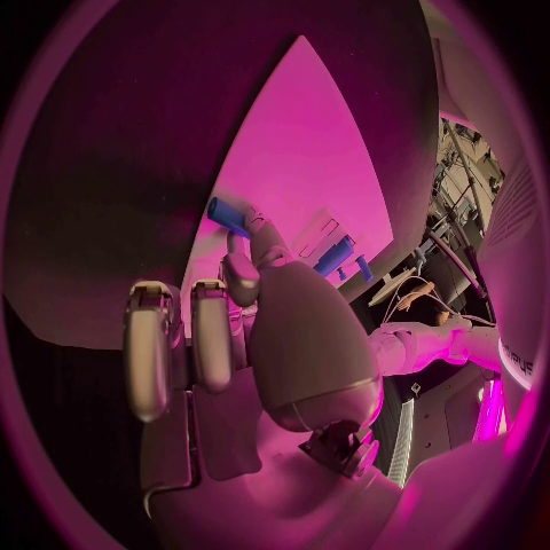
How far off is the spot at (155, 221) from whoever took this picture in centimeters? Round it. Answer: 10
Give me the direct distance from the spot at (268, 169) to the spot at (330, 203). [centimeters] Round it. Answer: 8
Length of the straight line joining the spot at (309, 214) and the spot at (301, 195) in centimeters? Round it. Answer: 3
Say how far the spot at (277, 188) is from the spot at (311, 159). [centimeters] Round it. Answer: 3
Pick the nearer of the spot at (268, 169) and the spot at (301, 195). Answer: spot at (268, 169)
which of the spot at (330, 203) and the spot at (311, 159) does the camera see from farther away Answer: spot at (330, 203)
